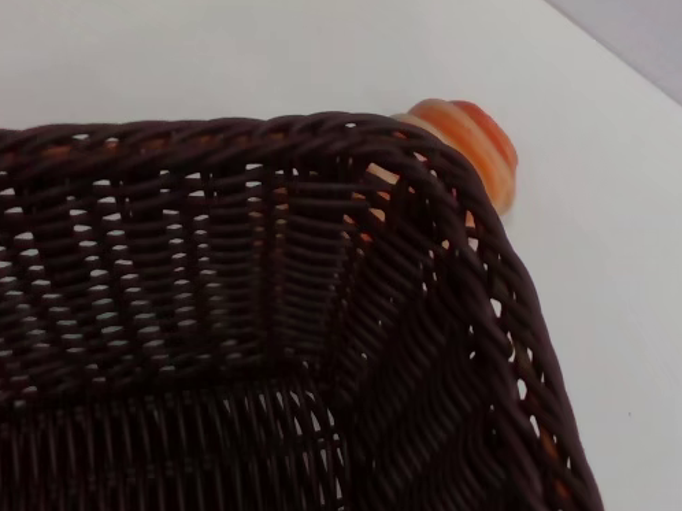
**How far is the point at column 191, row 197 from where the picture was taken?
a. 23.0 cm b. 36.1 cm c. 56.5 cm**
a

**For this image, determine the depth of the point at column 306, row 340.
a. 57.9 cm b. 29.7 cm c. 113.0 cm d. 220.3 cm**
b

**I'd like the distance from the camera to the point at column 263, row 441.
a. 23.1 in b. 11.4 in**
b

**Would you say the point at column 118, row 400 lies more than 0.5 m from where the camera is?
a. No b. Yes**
a

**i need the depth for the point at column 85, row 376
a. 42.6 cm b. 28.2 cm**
b

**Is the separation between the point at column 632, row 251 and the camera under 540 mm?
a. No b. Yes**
b

